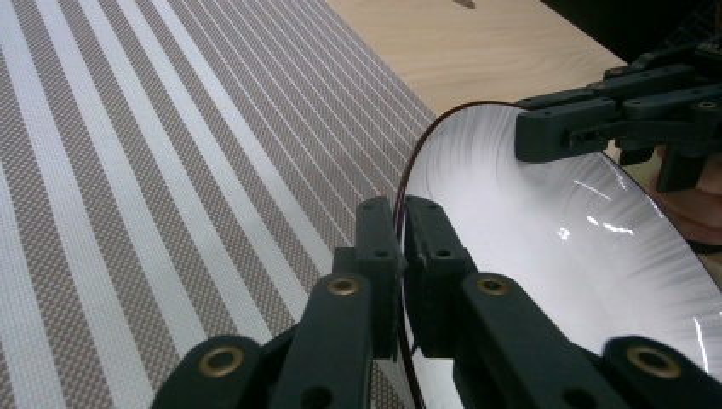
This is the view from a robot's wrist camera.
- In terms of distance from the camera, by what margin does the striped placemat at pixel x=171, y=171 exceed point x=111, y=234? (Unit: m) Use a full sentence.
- The distance from the camera to the striped placemat at pixel x=171, y=171 exceeds that to point x=111, y=234 by 0.030 m.
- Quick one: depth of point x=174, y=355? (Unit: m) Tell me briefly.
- The camera sees point x=174, y=355 at a depth of 0.138 m.
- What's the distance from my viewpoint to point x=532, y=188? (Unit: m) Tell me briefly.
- Along the camera's viewing axis, point x=532, y=188 is 0.192 m out.
